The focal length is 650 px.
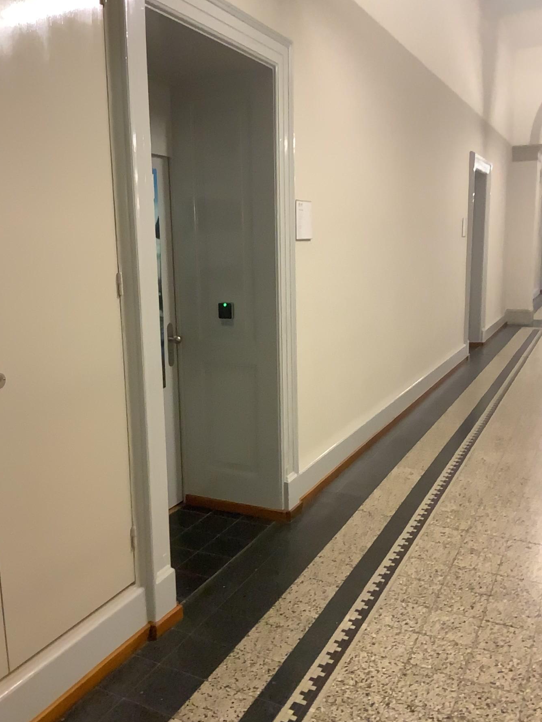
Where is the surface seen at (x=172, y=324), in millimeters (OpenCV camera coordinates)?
(-572, -209, 3751)

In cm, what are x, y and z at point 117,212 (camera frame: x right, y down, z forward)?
(-53, -51, 223)

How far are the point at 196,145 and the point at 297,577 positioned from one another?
2.25m

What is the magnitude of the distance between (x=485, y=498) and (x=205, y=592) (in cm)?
182

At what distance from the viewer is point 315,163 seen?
12.3 ft

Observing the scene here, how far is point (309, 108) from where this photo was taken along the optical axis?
3643 mm

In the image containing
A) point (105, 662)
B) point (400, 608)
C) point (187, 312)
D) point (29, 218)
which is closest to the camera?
point (29, 218)

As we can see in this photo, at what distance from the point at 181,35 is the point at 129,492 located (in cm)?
183

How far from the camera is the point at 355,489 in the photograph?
400 centimetres

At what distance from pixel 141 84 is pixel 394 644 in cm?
224

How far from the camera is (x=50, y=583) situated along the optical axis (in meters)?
2.09

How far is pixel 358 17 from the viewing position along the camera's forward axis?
4318 millimetres

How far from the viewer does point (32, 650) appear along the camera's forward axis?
2030 mm

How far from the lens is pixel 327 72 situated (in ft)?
12.5

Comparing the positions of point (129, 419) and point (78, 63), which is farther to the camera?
point (129, 419)

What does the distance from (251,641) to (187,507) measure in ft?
4.57

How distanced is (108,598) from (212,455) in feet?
4.73

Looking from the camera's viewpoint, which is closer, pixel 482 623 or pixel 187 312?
pixel 482 623

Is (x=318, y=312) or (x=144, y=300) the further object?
(x=318, y=312)

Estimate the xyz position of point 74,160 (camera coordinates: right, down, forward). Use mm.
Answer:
(-624, -638, 2052)

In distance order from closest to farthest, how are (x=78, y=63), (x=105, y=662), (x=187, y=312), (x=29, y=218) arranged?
(x=29, y=218) → (x=78, y=63) → (x=105, y=662) → (x=187, y=312)

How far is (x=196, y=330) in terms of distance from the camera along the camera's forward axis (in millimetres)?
3645

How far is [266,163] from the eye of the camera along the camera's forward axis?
326 cm
